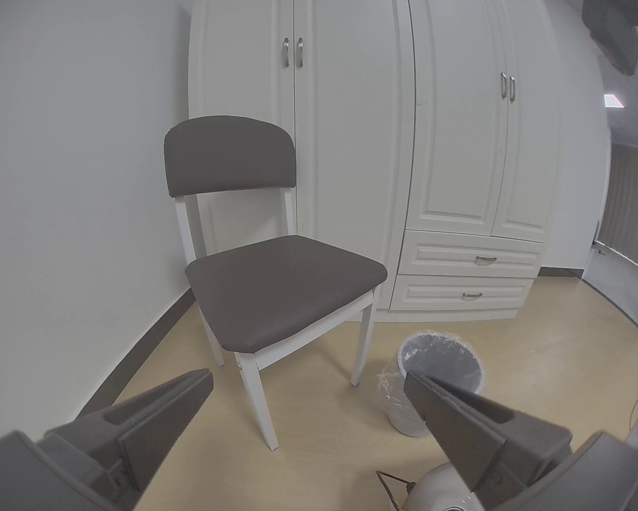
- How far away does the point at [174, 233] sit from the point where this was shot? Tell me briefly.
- Seen from the camera, the point at [174, 233] lies at a depth of 34.8 inches.
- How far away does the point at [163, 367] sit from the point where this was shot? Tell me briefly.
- Seen from the camera, the point at [163, 367] lies at a depth of 24.5 inches.
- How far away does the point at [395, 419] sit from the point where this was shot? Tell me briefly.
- Seen from the camera, the point at [395, 419] lies at a depth of 17.8 inches.
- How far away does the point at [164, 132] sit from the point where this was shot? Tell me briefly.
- Seen from the camera, the point at [164, 132] lies at a depth of 28.5 inches.
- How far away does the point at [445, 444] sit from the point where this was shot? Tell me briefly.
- Seen from the camera, the point at [445, 444] lies at a depth of 2.1 inches.
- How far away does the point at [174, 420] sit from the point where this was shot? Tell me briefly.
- Seen from the camera, the point at [174, 420] lies at a depth of 2.1 inches.
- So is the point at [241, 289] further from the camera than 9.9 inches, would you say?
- Yes
